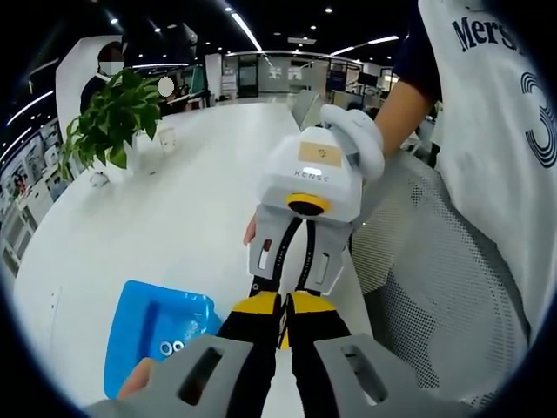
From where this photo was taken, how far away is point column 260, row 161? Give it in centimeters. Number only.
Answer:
48.8
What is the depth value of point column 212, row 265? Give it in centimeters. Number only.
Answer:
24.3
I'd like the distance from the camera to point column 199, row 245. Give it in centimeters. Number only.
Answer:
26.8
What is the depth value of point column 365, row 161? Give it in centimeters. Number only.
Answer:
10.7
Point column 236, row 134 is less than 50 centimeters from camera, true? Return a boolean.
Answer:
False
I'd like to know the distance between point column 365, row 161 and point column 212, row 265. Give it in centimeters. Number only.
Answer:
23.3
